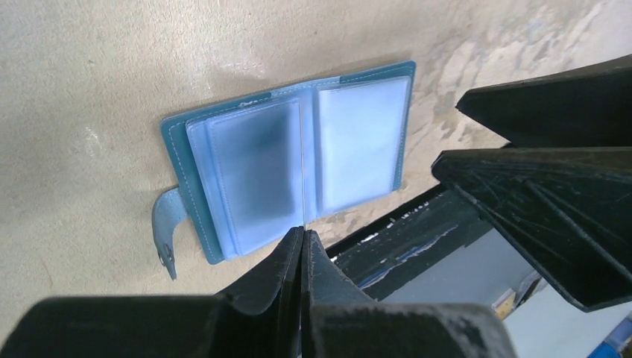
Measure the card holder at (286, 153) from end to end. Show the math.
Physical span ≈ 15.4 cm
Edge pixels: (179, 193), (405, 130)
Span in the image = √((405 - 179)² + (193 - 130)²) = 235 px
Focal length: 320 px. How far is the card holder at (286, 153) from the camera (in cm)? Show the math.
Depth = focal length × physical span / span in the image = 320 × 15.4 / 235 = 21.0 cm
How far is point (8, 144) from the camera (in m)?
0.13
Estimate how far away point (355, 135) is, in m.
0.21
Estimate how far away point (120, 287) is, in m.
0.19
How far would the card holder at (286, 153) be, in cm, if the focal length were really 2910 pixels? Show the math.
Depth = focal length × physical span / span in the image = 2910 × 15.4 / 235 = 190.7 cm
